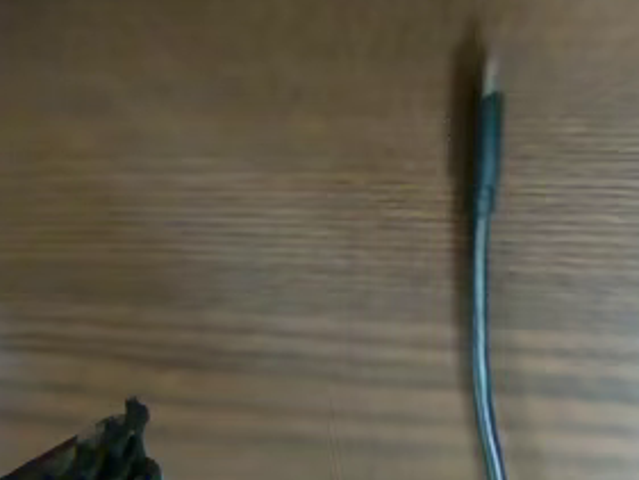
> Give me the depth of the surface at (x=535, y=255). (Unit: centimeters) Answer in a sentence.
The range from the camera to the surface at (x=535, y=255) is 16.6 centimeters.
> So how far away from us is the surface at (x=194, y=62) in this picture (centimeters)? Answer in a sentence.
From the lens, the surface at (x=194, y=62) is about 17.4 centimeters away.
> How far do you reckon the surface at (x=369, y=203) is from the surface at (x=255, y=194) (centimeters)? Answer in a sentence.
The surface at (x=369, y=203) and the surface at (x=255, y=194) sit about 2.8 centimeters from each other.
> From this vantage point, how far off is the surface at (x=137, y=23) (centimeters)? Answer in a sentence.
The surface at (x=137, y=23) appears at a camera distance of 17.5 centimeters.
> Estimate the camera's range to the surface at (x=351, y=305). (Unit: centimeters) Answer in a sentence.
From the lens, the surface at (x=351, y=305) is about 18.5 centimeters away.
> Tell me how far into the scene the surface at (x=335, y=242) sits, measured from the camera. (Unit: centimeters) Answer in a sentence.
The distance between the camera and the surface at (x=335, y=242) comes out to 18.0 centimeters.
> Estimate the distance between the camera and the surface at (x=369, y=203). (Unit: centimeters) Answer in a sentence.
In camera coordinates, the surface at (x=369, y=203) has a depth of 17.4 centimeters.
